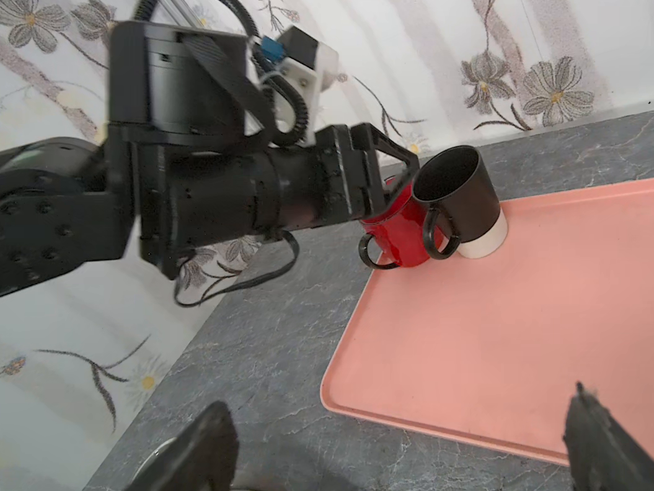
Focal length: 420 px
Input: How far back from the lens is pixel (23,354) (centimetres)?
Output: Around 72.4 centimetres.
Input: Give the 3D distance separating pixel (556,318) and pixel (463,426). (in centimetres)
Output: I get 12.4 centimetres.
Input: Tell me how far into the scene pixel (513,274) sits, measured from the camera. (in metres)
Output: The camera is 0.435 metres from pixel (513,274).
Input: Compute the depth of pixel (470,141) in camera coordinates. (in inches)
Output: That's 27.3 inches.
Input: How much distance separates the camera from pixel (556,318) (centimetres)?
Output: Its depth is about 37.2 centimetres.
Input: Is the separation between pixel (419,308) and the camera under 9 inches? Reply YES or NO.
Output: NO
